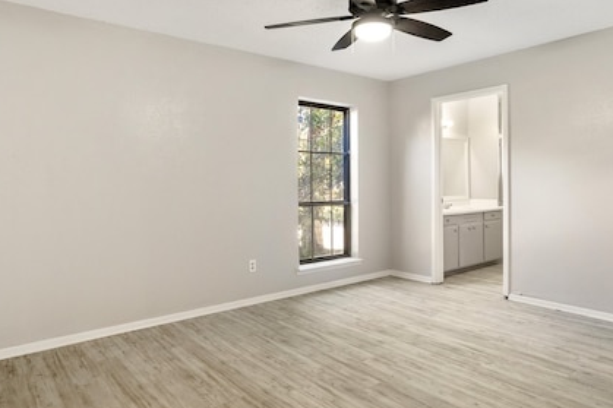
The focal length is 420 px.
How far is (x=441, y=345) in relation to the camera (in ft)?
10.8

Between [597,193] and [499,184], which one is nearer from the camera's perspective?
[597,193]

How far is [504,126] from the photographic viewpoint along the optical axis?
4.46 meters

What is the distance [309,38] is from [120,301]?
2860mm

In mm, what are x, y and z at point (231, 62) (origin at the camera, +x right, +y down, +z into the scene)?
(-746, -1436, 4192)

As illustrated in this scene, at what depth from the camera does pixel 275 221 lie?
181 inches

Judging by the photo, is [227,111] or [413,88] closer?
[227,111]

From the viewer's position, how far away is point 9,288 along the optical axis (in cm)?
317

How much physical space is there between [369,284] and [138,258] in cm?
275

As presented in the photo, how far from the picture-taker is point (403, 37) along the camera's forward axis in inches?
149

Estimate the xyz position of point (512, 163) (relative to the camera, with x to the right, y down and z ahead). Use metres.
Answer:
(2.19, -0.44, 4.44)

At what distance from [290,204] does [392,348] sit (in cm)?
198

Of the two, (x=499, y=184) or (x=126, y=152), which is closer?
(x=126, y=152)

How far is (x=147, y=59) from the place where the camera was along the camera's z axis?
146 inches

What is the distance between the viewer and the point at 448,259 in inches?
218

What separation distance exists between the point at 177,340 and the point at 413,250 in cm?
316

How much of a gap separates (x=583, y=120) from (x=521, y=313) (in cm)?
191

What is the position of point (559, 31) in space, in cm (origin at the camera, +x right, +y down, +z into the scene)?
(231, -158, 375)

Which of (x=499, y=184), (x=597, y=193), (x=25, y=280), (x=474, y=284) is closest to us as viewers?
(x=25, y=280)

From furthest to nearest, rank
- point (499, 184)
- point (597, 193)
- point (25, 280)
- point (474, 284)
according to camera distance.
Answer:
1. point (499, 184)
2. point (474, 284)
3. point (597, 193)
4. point (25, 280)

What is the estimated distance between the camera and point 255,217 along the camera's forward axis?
4.44 metres

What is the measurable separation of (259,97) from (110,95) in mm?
1467

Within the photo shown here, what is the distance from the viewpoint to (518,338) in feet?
11.2
